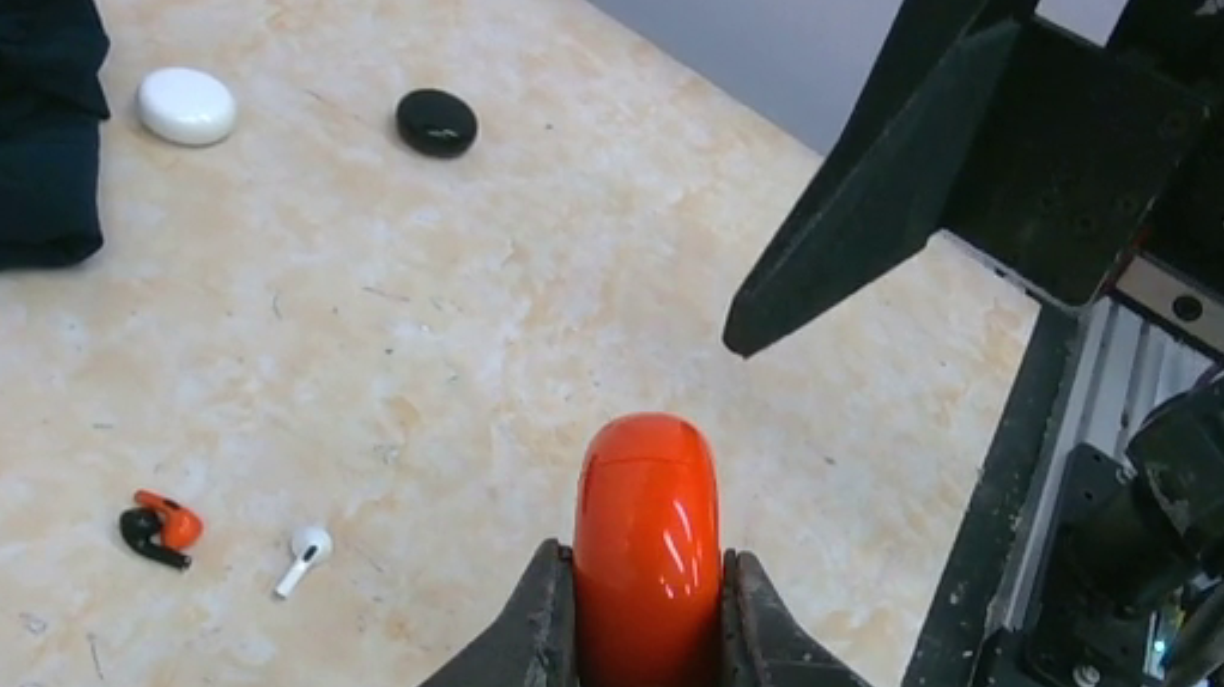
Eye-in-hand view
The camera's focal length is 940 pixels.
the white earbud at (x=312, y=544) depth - 38.2cm.
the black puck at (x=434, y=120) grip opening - 4.8cm.
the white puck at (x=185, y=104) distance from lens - 49.3cm.
